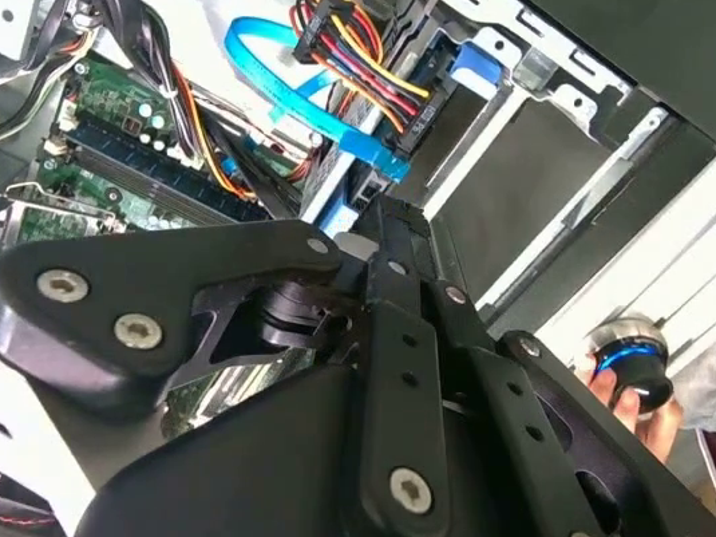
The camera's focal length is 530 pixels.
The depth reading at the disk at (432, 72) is one hundred eighty-eight millimetres.
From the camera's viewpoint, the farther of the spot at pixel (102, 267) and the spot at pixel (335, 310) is the spot at pixel (335, 310).
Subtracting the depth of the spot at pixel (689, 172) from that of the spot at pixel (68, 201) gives one hundred seventy-two millimetres.
